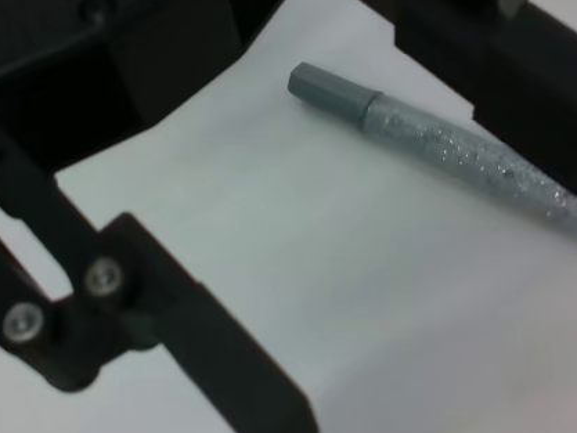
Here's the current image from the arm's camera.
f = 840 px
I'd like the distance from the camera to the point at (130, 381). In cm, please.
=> The point at (130, 381) sits about 27.2 cm away.
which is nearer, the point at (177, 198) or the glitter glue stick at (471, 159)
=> The glitter glue stick at (471, 159) is closer.
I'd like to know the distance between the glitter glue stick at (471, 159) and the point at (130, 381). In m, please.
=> Just about 0.128 m.
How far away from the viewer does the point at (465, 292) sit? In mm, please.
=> That's 246 mm.
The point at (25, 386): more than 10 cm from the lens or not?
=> Yes.
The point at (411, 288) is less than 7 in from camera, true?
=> No.
